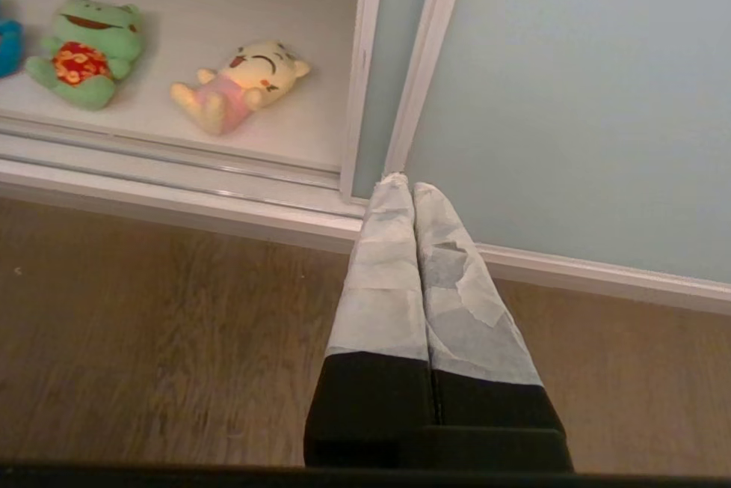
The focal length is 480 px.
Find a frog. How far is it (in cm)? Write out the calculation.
Position in the image: (94, 43)
Opposite edges: (59, 96), (116, 5)
Apparent size = sqrt((116 - 59)^2 + (96 - 5)^2) = 107 px
Actual size: about 17.1 cm
Depth = focal length * actual size / apparent size = 480 * 17.1 / 107 = 76.7 cm
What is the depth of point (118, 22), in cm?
74.1
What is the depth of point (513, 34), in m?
0.37
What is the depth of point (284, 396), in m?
0.69
